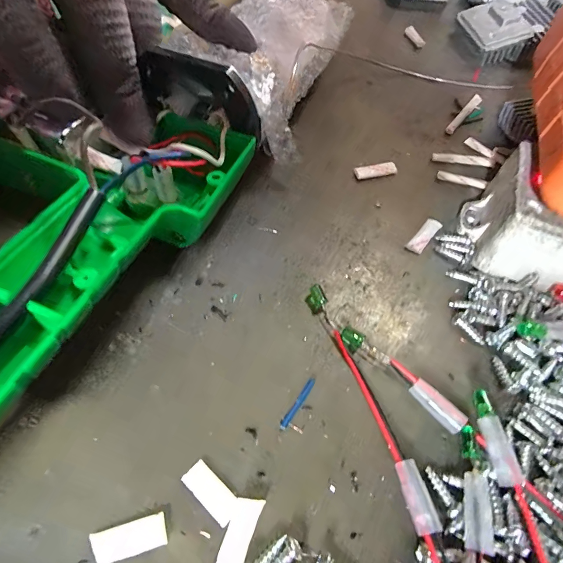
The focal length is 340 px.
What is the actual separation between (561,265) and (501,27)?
0.191 meters

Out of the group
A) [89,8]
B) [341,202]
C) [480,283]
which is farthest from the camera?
[341,202]

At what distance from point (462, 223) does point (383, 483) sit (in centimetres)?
11.2

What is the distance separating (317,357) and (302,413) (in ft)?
0.067

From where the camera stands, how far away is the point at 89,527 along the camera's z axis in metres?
0.095

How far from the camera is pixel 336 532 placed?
100 millimetres

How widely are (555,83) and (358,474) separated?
16.2cm

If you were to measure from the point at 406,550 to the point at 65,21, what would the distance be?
0.196 m

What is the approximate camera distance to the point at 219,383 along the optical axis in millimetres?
118

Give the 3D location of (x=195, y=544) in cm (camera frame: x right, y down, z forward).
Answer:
(-2.4, 7.4, 9.6)

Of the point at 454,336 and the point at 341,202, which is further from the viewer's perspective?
the point at 341,202

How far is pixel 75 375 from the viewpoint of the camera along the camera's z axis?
4.62 inches

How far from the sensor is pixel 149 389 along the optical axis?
0.376ft

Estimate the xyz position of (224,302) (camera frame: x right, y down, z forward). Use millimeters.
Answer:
(-22, 8, 134)

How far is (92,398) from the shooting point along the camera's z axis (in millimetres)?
113

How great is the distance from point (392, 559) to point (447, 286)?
0.317 ft

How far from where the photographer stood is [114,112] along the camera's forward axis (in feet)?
0.449

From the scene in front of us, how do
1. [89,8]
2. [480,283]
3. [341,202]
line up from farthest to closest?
[341,202]
[480,283]
[89,8]

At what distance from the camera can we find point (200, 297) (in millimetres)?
134

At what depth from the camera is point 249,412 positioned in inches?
4.49

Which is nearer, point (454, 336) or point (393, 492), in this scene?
point (393, 492)

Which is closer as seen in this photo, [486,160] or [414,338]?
[414,338]

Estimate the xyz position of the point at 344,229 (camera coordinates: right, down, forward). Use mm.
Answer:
(29, -24, 159)
